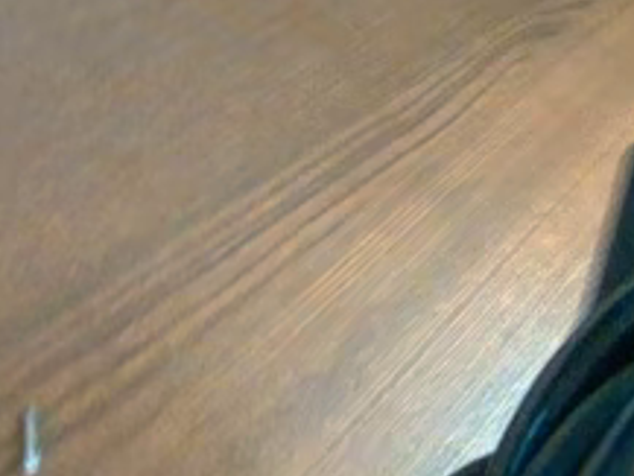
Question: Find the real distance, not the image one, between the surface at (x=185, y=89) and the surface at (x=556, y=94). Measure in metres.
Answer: 0.228 m.

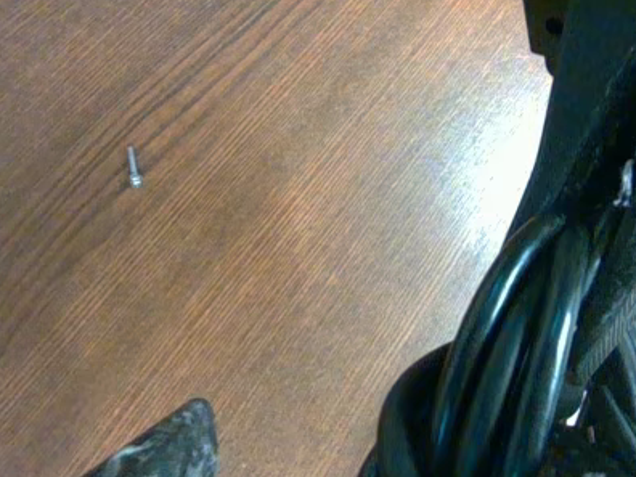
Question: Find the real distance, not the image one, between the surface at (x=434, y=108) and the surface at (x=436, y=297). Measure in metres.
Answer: 0.129 m.

